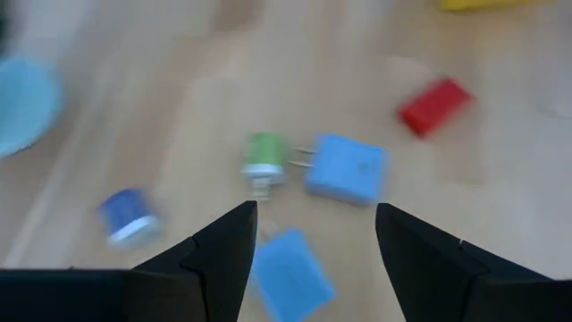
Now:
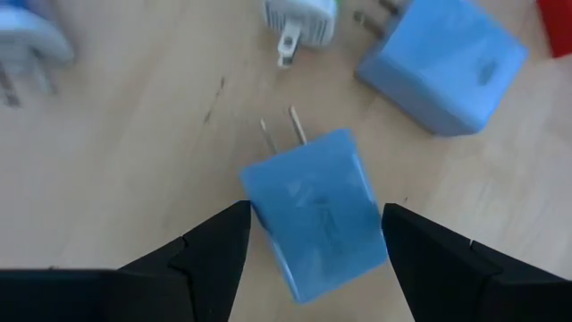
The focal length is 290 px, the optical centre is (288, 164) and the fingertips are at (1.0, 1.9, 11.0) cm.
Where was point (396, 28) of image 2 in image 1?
[316, 161]
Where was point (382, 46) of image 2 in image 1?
[311, 173]
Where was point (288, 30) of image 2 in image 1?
[258, 181]
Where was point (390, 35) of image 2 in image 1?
[313, 165]
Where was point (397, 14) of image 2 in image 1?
[314, 154]
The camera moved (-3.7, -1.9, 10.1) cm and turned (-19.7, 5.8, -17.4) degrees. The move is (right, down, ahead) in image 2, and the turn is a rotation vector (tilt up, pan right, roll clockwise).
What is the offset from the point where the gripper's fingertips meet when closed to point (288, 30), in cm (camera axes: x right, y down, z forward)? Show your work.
Same point in image 1: (258, 181)
Lens distortion: small
Without the rotation = (258, 181) rotated by (19.7, -5.8, 17.4) degrees = (238, 65)
Shift in x = 238 − 288 = -50 px
Pixels from centre = 238 − 288 = -50 px
Depth = (focal length × move right − pixels from centre × move ahead) / shift = (290 × (-3.7) − (-50) × 10.1) / (-50) = (-1073 − (-505)) / (-50) = -568 / (-50) = 11.4 cm
Right of the camera = (x − centre x) × depth / focal length = (288 − 288) × 11.4 / 290 = 0.0 cm
Down from the camera = (y − centre y) × depth / focal length = (30 − 164) × 11.4 / 290 = -5.3 cm
From the fingertips = (right, down, depth) − fingertips = (0.0, -5.3, 11.4) − (1.0, 1.9, 11.0) = (-1.0, -7.2, 0.4) cm
Between the fingers? no
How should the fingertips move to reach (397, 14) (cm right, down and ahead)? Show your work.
Same point in image 1: (314, 154)
Lens distortion: small
Without the rotation = (314, 154) rotated by (19.7, -5.8, 17.4) degrees = (303, 55)
Shift in x = 303 − 397 = -94 px
Pixels from centre = 303 − 288 = 15 px
Depth = (focal length × move right − pixels from centre × move ahead) / shift = (290 × (-3.7) − 15 × 10.1) / (-94) = (-1073 − 151.5) / (-94) = -1224.5 / (-94) = 13.0 cm
Right of the camera = (x − centre x) × depth / focal length = (397 − 288) × 13.0 / 290 = 4.9 cm
Down from the camera = (y − centre y) × depth / focal length = (14 − 164) × 13.0 / 290 = -6.7 cm
From the fingertips = (right, down, depth) − fingertips = (4.9, -6.7, 13.0) − (1.0, 1.9, 11.0) = (3.9, -8.6, 2.0) cm
Between the fingers? no
